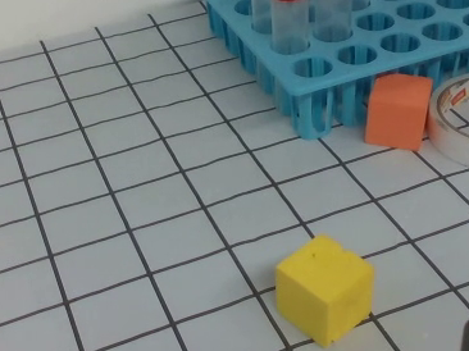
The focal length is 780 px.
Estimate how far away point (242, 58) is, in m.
0.612
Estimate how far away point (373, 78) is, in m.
0.513
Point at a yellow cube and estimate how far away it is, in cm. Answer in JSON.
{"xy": [324, 281], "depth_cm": 37.7}
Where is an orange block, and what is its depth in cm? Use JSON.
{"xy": [397, 101], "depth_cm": 49.6}
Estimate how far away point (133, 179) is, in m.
0.506
